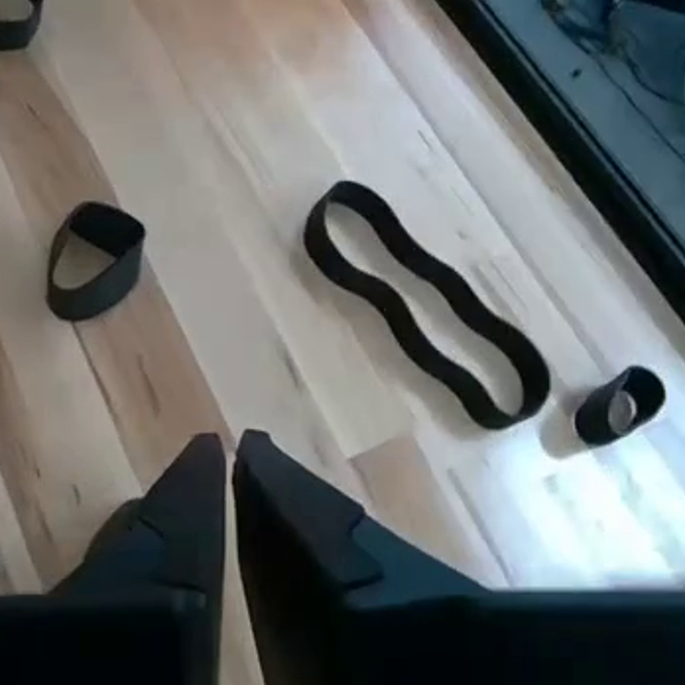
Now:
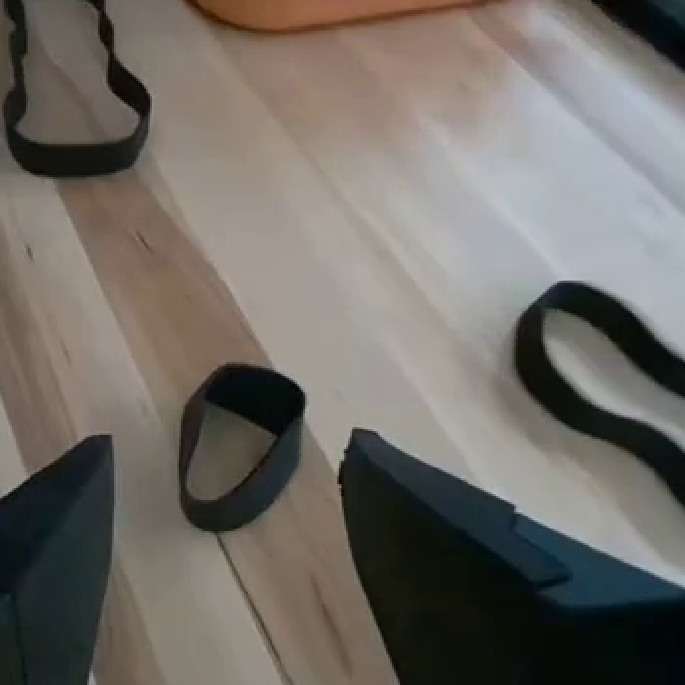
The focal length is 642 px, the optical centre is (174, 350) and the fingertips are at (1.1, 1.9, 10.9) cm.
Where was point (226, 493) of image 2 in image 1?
[77, 286]
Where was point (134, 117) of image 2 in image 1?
[29, 5]
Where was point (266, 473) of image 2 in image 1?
[109, 281]
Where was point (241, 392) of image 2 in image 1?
[93, 223]
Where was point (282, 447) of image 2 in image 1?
[124, 263]
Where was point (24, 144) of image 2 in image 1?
out of view
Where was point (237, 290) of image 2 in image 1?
[102, 154]
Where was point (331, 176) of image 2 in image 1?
[192, 85]
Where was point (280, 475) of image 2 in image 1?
[121, 287]
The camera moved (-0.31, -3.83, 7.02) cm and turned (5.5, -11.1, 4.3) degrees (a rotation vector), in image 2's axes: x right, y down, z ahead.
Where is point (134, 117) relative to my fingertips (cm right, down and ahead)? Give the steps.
Match in image 1: (29, 5)
Lens distortion: small, but there's too little parallax to triangulate reliably
Depth by eye ≈ 28.0 cm
Right of the camera = (x - centre x) × depth / focal length = (134 - 174) × 28.0 / 642 = -1.7 cm
Down from the camera = (y - centre y) × depth / focal length = (117 - 350) × 28.0 / 642 = -10.2 cm
From the fingertips = (right, down, depth) - fingertips = (-1.7, -10.2, 28.0) - (1.1, 1.9, 10.9) = (-2.8, -12.1, 17.1) cm
Between the fingers? no
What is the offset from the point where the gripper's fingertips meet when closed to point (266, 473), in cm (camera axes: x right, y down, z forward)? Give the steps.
Match in image 1: (109, 281)
Lens distortion: small
Without the rotation = (109, 281) rotated by (-5.5, 11.1, -4.3) degrees = (231, 343)
Shift in y = 343 - 473 = -130 px
Pixels from centre = 343 - 350 = -7 px
Depth = (focal length × move down - pixels from centre × move ahead) / shift = (642 × (-3.83) - (-7) × 7.02) / (-130) = (-2458.86 - (-49.14)) / (-130) = -2409.72 / (-130) = 18.5 cm
Right of the camera = (x - centre x) × depth / focal length = (266 - 174) × 18.5 / 642 = 2.7 cm
Down from the camera = (y - centre y) × depth / focal length = (473 - 350) × 18.5 / 642 = 3.5 cm
From the fingertips = (right, down, depth) - fingertips = (2.7, 3.5, 18.5) - (1.1, 1.9, 10.9) = (1.6, 1.6, 7.6) cm
Between the fingers? no
